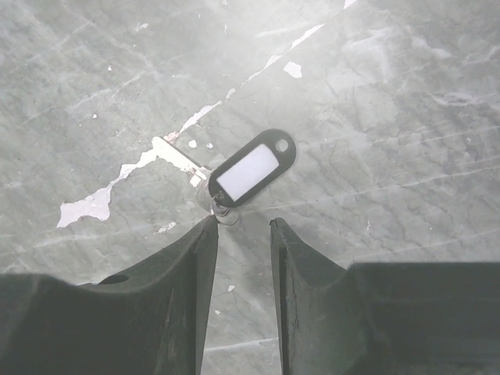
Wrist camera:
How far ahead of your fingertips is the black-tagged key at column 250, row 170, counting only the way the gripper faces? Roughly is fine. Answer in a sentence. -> The approach depth from the fingertips to the black-tagged key at column 250, row 170 is about 0.02 m.
